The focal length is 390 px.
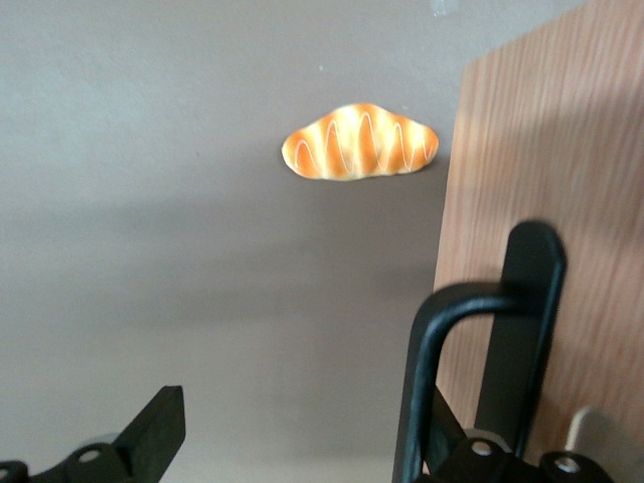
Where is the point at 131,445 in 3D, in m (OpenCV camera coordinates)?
(-0.056, 0.057, 0.111)

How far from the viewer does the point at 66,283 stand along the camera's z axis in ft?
1.280

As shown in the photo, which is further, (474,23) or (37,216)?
(37,216)

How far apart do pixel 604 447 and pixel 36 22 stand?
0.458m

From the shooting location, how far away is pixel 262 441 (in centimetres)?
44.3

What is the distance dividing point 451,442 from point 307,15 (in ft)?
1.106

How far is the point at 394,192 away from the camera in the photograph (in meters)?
0.369

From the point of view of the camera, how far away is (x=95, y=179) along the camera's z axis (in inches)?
14.29

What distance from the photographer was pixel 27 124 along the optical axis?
35.0 centimetres

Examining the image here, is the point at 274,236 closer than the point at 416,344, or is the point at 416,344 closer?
the point at 416,344

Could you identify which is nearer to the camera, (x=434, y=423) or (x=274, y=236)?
(x=434, y=423)

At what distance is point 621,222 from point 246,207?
311mm

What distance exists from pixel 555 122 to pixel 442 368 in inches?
4.80

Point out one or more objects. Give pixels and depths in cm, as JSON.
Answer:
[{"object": "black bar handle", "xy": [424, 347], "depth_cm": 12.1}]

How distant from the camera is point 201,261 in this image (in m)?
0.384

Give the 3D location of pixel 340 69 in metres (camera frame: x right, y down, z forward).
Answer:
(0.013, -0.155, 0.341)

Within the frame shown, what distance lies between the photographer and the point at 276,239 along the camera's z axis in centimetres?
37.9

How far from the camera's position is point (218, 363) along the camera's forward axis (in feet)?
1.363
